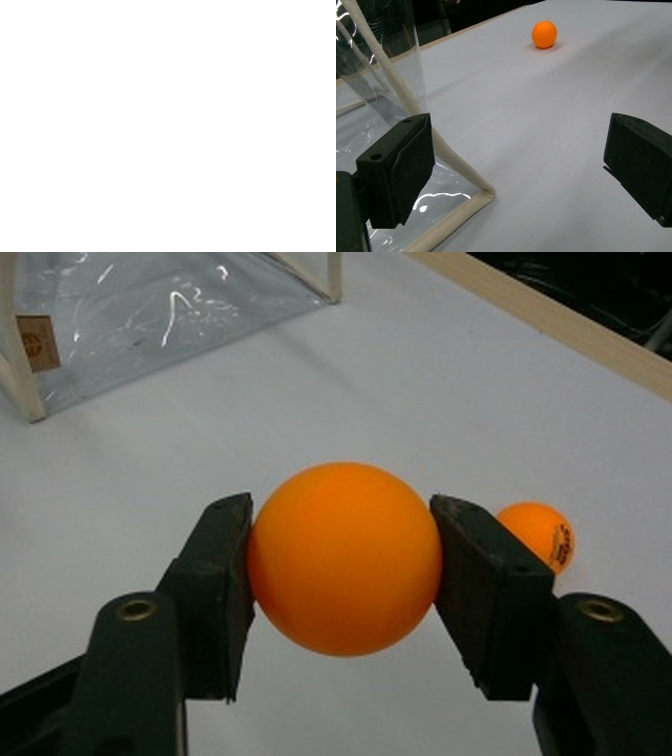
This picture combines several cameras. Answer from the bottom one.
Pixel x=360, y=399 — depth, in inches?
12.2 inches

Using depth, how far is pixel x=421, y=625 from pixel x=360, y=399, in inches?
6.2 inches

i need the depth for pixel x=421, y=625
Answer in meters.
0.222 meters

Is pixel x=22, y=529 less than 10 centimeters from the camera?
no

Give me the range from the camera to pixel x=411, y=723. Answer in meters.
0.196 meters

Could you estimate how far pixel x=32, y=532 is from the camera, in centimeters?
22.2 centimeters

